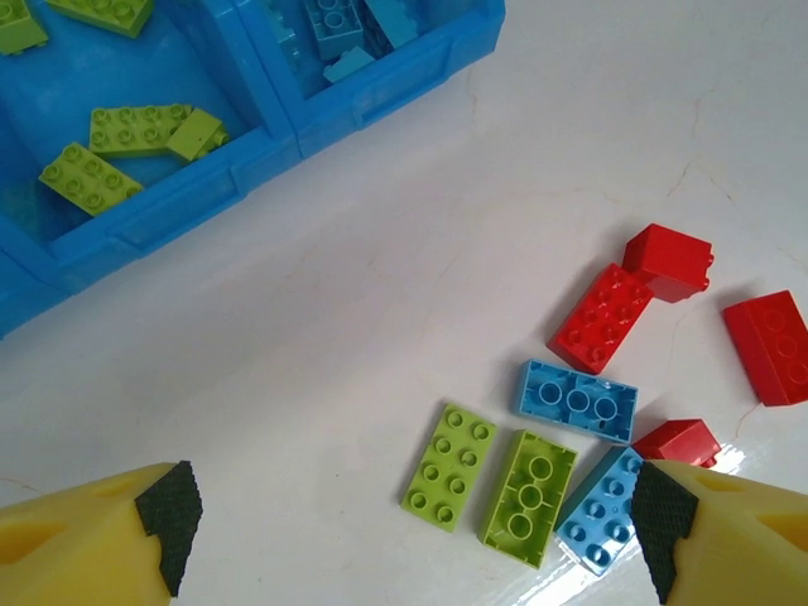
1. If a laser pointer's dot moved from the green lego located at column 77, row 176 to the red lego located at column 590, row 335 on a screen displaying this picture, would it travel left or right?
right
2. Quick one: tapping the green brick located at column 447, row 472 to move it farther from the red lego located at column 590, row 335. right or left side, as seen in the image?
right
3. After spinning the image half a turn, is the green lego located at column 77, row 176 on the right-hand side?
yes
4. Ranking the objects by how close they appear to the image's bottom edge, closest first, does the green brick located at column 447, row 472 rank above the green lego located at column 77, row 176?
yes
